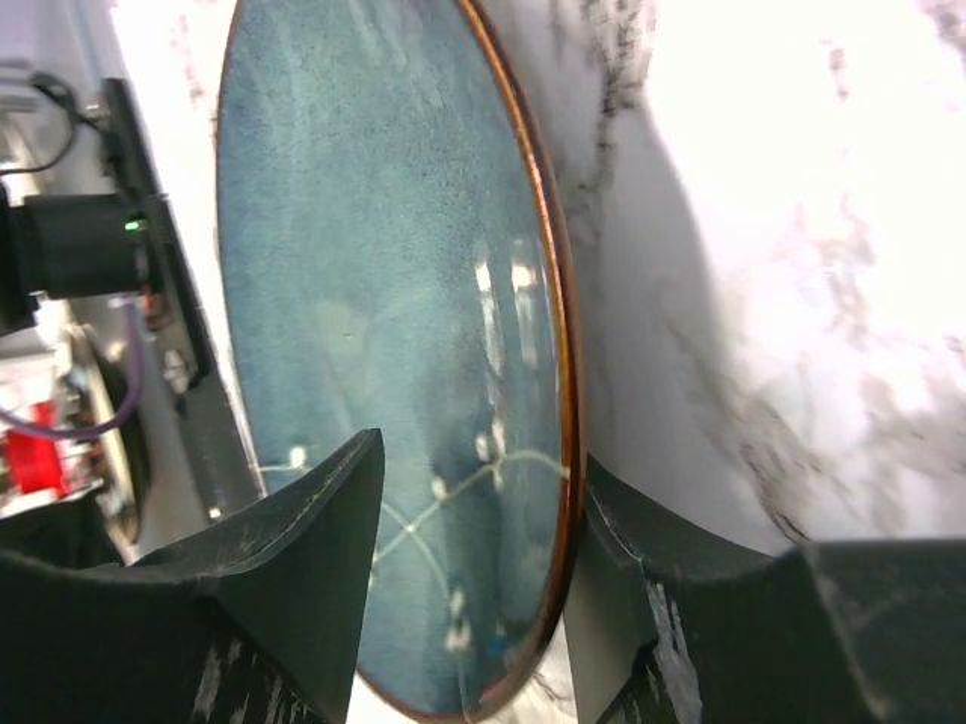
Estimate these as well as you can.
1. Estimate how much forward motion is left before the fingertips draw even with the teal plate at (397,267). [cm] Reply in plain English.
I'd say 5.5cm.
2. Sideways move to line up with the teal plate at (397,267), please. [cm] Reply in plain English.
Close to 2.0cm to the left.
